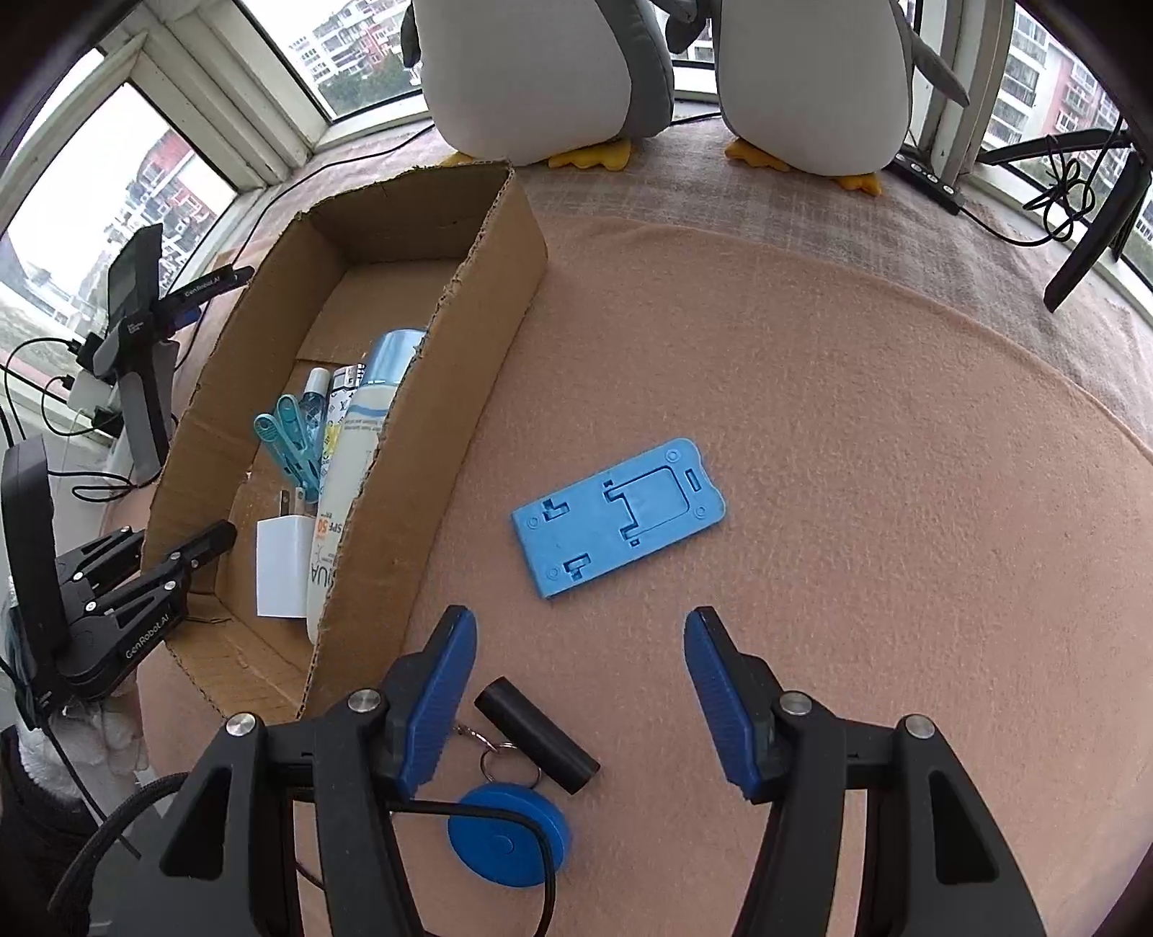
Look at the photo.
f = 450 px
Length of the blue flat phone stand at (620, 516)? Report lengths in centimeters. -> 7.7cm
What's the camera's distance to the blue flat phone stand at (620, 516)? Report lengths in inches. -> 6.6in
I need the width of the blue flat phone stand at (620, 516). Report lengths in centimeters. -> 3.7cm
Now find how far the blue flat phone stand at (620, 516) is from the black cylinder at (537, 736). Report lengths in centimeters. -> 8.8cm
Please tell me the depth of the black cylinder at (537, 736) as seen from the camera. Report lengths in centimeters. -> 14.7cm
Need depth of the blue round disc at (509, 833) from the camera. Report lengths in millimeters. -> 136mm
